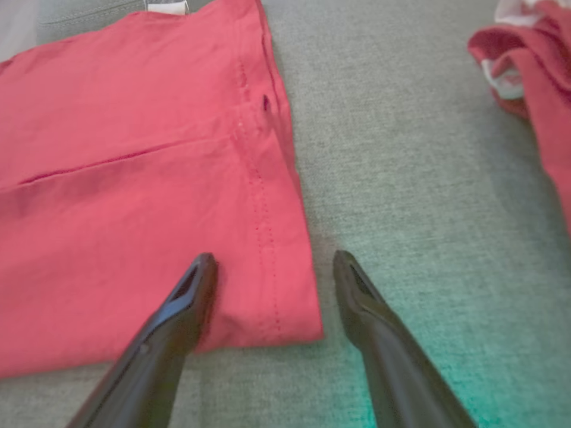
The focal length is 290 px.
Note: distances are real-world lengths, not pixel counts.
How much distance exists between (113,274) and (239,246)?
0.157 ft

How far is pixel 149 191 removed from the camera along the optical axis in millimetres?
118

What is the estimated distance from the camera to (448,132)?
12.4 centimetres

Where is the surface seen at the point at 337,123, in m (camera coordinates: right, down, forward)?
(0.022, -0.039, 0.131)

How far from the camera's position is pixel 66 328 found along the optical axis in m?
0.094

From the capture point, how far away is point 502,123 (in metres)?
0.124

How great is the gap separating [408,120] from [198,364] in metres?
0.124

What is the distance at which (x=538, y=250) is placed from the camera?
9.7 cm

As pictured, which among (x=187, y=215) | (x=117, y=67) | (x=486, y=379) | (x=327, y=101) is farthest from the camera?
(x=117, y=67)

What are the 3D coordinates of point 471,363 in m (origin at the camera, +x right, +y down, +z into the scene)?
(0.054, 0.043, 0.083)

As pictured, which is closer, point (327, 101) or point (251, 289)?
point (251, 289)

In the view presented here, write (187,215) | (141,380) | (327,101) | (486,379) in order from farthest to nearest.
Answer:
1. (327,101)
2. (187,215)
3. (486,379)
4. (141,380)

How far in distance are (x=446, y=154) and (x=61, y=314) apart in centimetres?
15.5

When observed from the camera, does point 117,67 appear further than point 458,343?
Yes

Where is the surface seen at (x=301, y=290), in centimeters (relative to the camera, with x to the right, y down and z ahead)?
(0.5, 2.3, 8.8)

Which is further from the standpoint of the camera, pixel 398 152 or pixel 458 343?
pixel 398 152

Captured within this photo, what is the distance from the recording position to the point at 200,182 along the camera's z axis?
118 mm

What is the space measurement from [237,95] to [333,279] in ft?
0.315

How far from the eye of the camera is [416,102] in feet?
0.440

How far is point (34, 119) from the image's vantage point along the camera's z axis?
156 mm

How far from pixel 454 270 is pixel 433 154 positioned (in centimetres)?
4.7

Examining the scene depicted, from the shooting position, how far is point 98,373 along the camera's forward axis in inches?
3.44

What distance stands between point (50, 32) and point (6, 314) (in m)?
0.397
